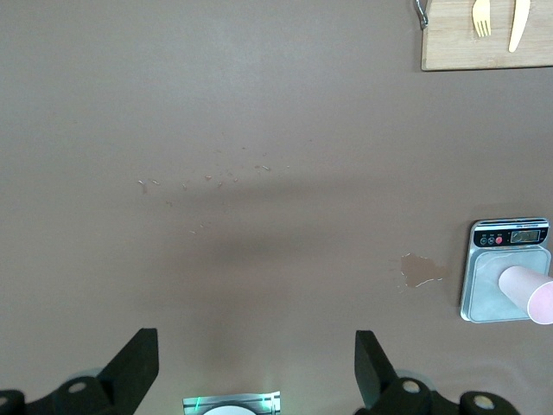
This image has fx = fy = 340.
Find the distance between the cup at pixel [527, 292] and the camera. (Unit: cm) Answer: 53.0
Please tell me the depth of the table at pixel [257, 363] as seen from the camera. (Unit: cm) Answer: 65.6
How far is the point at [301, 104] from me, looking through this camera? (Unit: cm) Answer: 52.8
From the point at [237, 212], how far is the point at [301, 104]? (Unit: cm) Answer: 20.5
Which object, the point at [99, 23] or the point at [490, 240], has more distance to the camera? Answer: point at [490, 240]
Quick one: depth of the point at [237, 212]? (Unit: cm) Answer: 56.8
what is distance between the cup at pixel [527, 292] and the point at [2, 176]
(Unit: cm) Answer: 85.4
